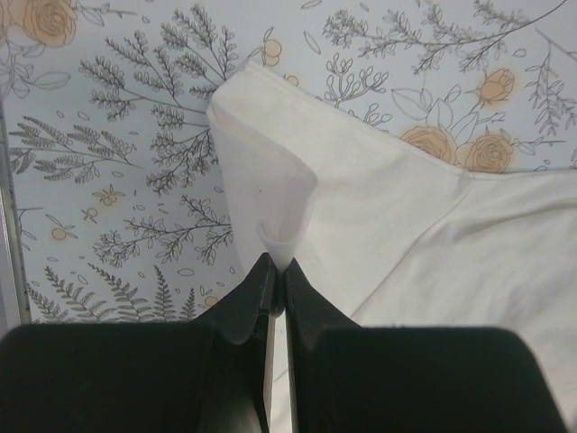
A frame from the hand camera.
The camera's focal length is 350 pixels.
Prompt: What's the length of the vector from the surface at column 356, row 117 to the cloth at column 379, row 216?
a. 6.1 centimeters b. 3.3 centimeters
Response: a. 6.1 centimeters

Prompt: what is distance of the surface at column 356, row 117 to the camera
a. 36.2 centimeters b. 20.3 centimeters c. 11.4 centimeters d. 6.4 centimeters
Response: b. 20.3 centimeters

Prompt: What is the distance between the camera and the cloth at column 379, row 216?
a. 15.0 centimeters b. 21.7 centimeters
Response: b. 21.7 centimeters

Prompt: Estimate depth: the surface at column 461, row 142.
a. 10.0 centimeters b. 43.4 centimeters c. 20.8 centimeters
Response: c. 20.8 centimeters

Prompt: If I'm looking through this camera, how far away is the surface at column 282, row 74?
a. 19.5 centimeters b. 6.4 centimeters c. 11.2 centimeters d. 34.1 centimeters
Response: a. 19.5 centimeters

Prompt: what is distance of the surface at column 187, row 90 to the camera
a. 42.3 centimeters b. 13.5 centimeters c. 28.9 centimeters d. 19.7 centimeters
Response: d. 19.7 centimeters

